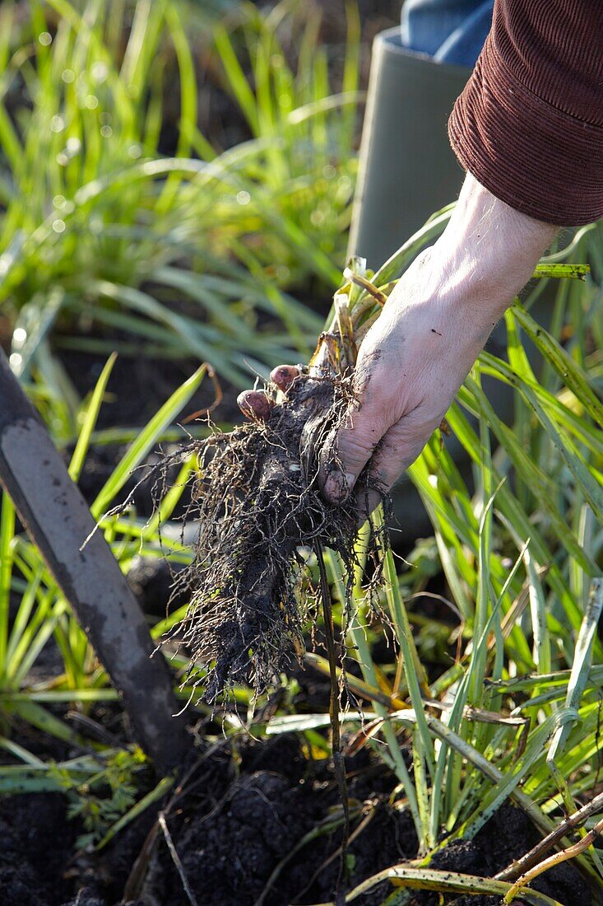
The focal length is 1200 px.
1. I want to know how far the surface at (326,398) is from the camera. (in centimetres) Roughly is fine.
63 cm
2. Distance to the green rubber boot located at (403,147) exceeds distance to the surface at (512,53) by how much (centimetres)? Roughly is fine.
39 cm
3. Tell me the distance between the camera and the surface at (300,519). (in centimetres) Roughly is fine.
62 cm
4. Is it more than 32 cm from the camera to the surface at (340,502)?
yes
